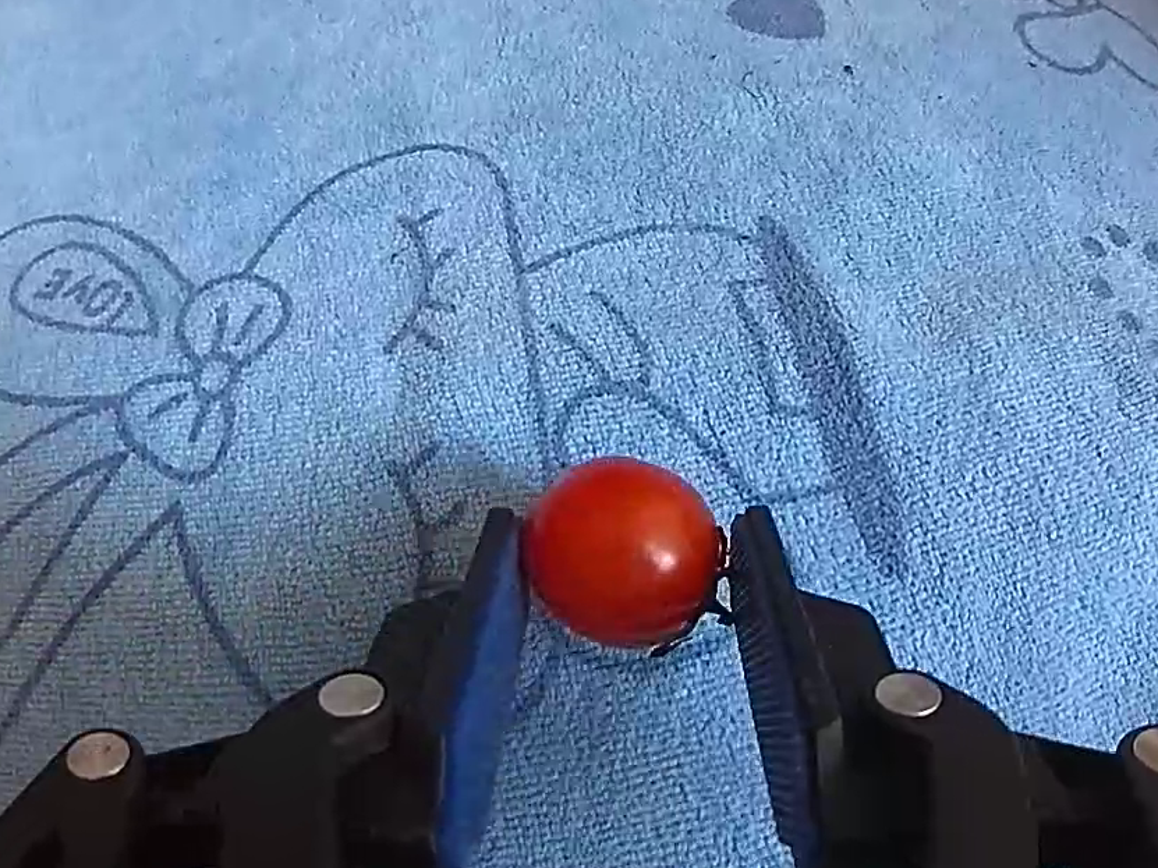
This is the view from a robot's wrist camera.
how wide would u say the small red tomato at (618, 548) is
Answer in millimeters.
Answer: 27 mm
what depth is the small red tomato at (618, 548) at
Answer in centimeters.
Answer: 11.0 cm
